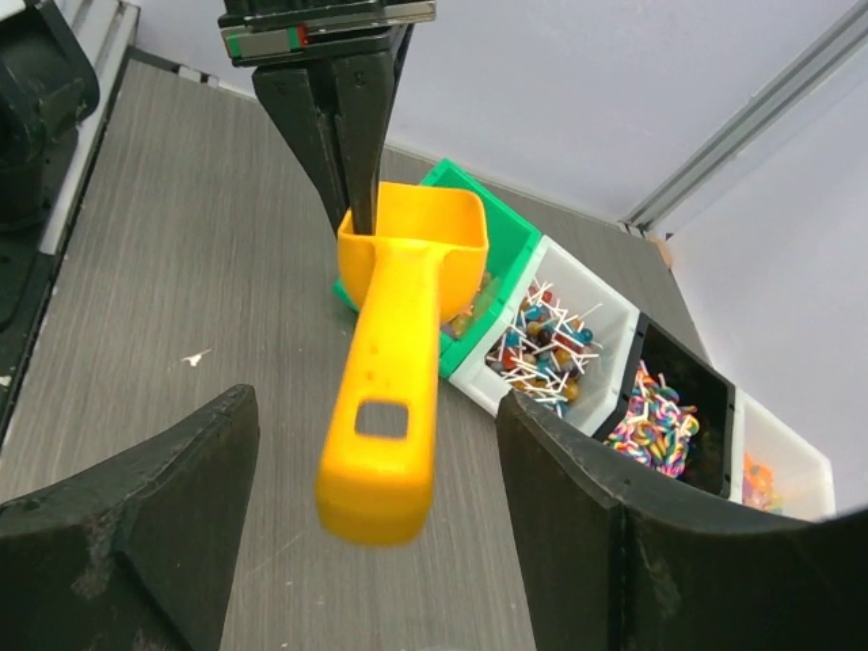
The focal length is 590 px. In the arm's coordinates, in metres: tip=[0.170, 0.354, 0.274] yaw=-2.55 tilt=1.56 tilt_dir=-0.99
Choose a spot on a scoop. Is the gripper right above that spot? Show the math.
Scoop: pixel (412, 265)
Going straight down, the gripper lands at: (375, 403)
Gap right in the image ≈ 0.014 m
Gap up in the image ≈ 0.056 m
Image right, in the arm's axes = (cos(yaw), sin(yaw)) = (cos(-2.55), sin(-2.55)) = (-0.830, -0.558)
Image up, in the arm's axes = (-sin(yaw), cos(yaw)) = (0.558, -0.830)
Move = gap right × image right + gap up × image up = 0.014 × (-0.830, -0.558) + 0.056 × (0.558, -0.830) = (0.020, -0.054) m
New position = tip + move = (0.170, 0.354) + (0.020, -0.054) = (0.190, 0.300) m
Length of the move = √(0.020² + (-0.054)²) = 0.058 m
Lined up (within 0.02 m)? 0.058 ≥ 0.02, so no
